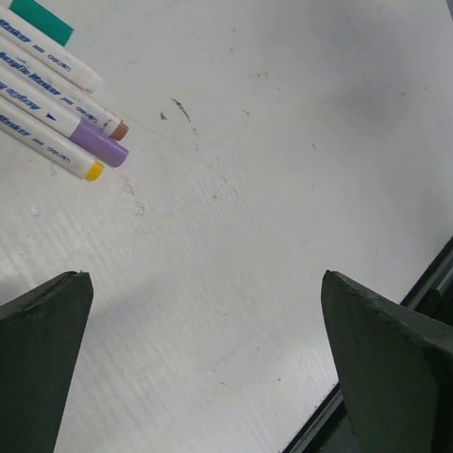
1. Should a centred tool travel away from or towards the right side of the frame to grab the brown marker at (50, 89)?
away from
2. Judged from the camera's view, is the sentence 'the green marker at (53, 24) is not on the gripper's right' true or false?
true
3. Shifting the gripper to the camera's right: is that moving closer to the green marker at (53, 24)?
no
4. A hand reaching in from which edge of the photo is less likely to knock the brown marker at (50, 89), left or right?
right
